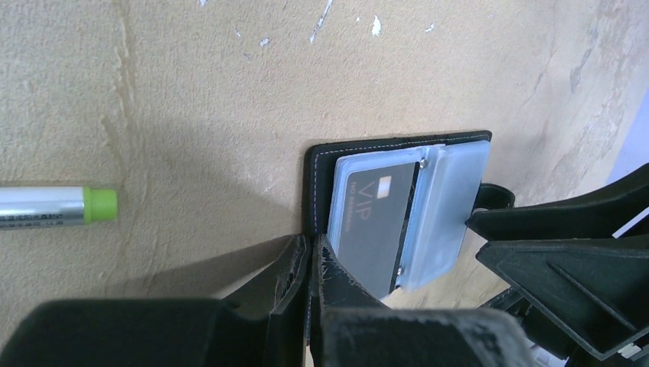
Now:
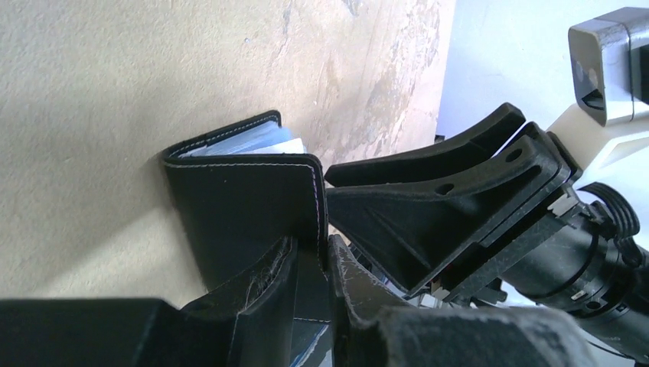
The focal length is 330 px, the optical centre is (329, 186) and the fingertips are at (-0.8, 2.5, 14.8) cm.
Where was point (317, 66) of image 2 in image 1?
[539, 122]
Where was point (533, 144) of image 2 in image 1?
out of view
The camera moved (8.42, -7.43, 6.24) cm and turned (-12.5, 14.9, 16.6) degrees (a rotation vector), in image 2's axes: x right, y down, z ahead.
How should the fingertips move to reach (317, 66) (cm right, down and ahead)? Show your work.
In image 1: (539, 122)
Lens distortion: small
With the camera's turn undone = (539, 122) rotated by (12.5, -14.9, -16.6) degrees = (411, 10)
Parallax in x = 411 - 317 = 94 px
Pixels from centre = 411 - 329 = 82 px
Depth = (focal length * move right - pixels from centre * move ahead) / parallax = (330 * 8.42 - 82 * 6.24) / 94 = (2778.6 - 511.68) / 94 = 2266.92 / 94 = 24.1 cm
Right of the camera = (x - centre x) * depth / focal length = (317 - 329) * 24.1 / 330 = -0.9 cm
Down from the camera = (y - centre y) * depth / focal length = (66 - 186) * 24.1 / 330 = -8.8 cm
Offset = (right, down, depth) - fingertips = (-0.9, -8.8, 24.1) - (-0.8, 2.5, 14.8) = (-0.1, -11.3, 9.3) cm
Would closing now pinch that exact spot? no
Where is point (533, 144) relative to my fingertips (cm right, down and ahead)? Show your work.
In image 1: out of view, so can't triangulate
Estimated depth ≈ 13.8 cm
Right of the camera = (x - centre x) * depth / focal length = (533 - 329) * 13.8 / 330 = 8.5 cm
Down from the camera = (y - centre y) * depth / focal length = (144 - 186) * 13.8 / 330 = -1.8 cm
Offset = (right, down, depth) - fingertips = (8.5, -1.8, 13.8) - (-0.8, 2.5, 14.8) = (9.3, -4.3, -1.0) cm
Would closing now pinch that exact spot? no
